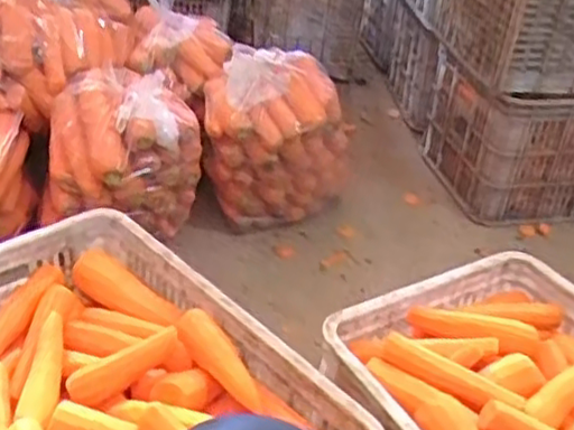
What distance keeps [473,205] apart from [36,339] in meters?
1.106

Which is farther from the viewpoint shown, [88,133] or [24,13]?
[24,13]

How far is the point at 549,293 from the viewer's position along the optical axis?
1.001 m

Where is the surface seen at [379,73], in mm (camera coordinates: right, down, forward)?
(343, -527, 2845)

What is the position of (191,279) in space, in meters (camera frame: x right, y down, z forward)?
(-0.119, 0.080, 0.943)

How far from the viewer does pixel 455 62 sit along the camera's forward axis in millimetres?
1833

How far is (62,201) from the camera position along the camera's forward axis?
1.338 metres

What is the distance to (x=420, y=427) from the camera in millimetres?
756

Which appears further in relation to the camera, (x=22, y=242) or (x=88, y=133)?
(x=88, y=133)

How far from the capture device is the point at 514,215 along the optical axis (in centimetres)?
169.3

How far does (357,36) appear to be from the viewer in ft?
9.466

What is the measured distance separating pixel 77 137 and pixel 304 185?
482 mm

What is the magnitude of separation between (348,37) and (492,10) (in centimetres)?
123.8

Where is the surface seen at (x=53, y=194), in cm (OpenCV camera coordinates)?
(-42.0, -3.7, 135.4)

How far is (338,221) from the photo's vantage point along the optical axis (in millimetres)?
1610

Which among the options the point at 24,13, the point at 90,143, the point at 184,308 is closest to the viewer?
the point at 184,308

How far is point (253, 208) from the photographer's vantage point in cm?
150.9

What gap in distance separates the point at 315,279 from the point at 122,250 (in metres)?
0.478

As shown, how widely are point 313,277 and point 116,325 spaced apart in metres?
0.574

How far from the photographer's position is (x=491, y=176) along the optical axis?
5.418ft

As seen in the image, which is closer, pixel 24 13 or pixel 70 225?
pixel 70 225

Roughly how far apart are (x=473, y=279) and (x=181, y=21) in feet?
2.987

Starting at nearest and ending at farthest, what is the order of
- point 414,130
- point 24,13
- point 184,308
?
point 184,308, point 24,13, point 414,130
